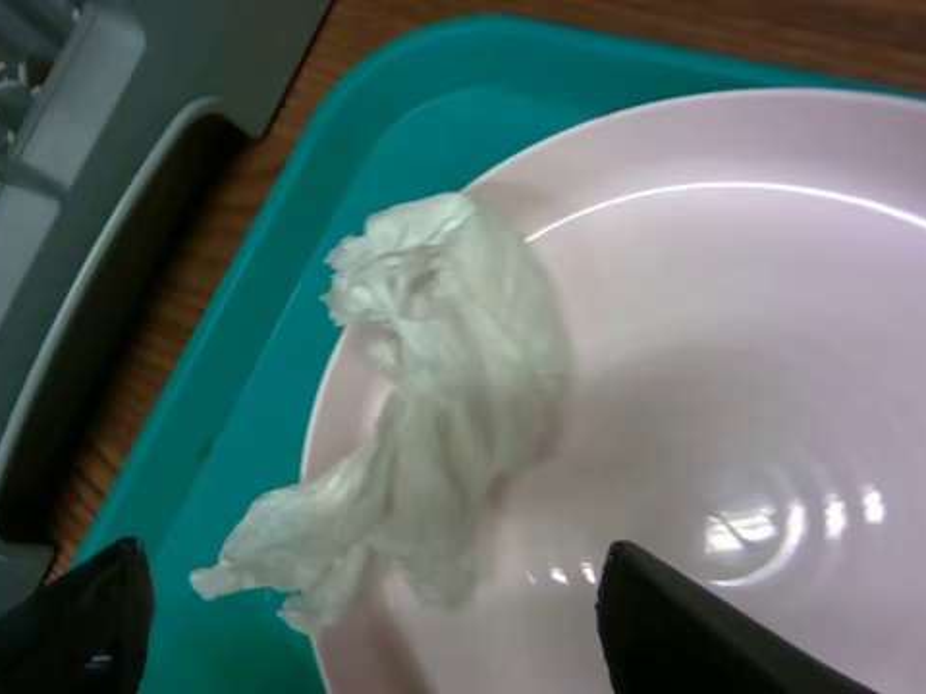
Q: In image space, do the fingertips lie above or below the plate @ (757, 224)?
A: Below
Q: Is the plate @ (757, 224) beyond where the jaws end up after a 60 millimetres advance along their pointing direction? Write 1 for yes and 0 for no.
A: 1
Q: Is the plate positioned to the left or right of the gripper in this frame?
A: Right
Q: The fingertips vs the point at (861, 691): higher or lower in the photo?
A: Higher
